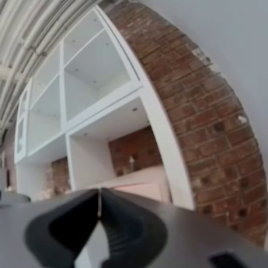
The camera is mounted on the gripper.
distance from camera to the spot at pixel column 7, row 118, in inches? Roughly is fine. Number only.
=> 59
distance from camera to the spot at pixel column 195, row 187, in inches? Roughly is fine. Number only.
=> 17
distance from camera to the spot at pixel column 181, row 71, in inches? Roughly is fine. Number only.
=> 21
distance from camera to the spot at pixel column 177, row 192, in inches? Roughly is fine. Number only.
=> 8
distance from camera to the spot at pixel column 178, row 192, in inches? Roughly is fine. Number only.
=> 8
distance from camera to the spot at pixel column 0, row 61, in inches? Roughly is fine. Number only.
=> 35
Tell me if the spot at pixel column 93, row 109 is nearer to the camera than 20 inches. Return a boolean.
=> true
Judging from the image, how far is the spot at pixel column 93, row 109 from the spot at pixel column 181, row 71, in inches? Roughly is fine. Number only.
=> 19
